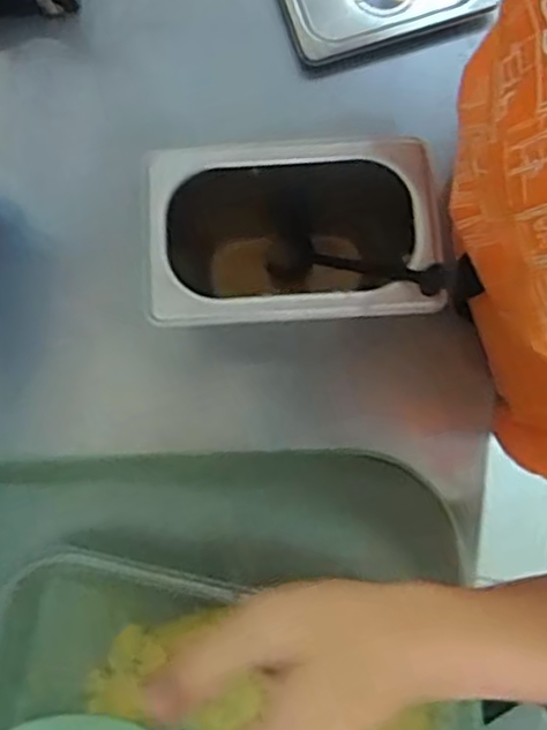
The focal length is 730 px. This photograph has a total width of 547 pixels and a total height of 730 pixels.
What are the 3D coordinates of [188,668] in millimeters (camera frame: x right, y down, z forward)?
(-31, 108, 281)

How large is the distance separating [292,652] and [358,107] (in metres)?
0.73

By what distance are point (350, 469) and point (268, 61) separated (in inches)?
21.04

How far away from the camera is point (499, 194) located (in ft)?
1.08

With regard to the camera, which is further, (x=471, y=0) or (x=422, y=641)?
(x=471, y=0)

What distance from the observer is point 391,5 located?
588 mm

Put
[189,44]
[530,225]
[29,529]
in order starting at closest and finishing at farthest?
1. [530,225]
2. [29,529]
3. [189,44]

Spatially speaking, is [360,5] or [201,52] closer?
[360,5]

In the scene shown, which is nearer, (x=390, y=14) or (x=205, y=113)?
(x=390, y=14)

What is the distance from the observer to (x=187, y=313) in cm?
43.4

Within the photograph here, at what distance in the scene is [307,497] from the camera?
0.55 meters

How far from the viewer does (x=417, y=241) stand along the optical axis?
435 millimetres

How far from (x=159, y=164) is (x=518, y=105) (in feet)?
0.73

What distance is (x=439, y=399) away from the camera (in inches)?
22.65

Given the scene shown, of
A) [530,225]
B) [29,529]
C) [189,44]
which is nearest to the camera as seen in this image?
[530,225]

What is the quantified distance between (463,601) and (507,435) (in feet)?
0.94

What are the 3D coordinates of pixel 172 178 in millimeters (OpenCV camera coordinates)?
(-63, -117, 442)

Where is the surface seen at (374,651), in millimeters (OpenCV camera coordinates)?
(37, 105, 293)

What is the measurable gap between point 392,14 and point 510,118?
323mm

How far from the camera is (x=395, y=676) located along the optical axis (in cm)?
29.2

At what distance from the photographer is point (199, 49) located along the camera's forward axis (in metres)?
0.84

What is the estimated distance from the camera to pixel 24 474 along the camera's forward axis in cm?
54.9

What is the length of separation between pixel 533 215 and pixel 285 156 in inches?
7.53
